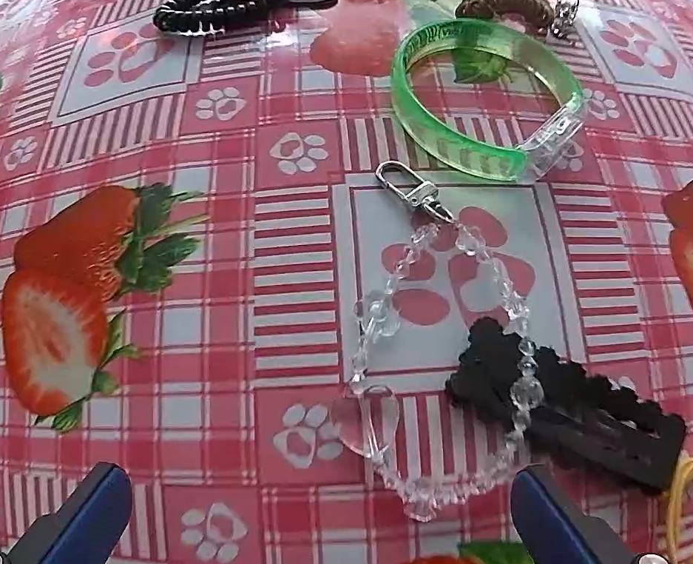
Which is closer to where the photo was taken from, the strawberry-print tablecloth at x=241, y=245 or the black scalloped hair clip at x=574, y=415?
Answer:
the black scalloped hair clip
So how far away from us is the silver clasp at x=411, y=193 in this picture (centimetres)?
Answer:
~14.9 centimetres
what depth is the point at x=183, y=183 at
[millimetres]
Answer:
~152 millimetres
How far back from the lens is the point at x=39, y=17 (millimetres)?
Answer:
~208 millimetres
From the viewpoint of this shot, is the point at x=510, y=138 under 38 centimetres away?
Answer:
yep
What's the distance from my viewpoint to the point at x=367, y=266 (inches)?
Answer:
~5.5 inches
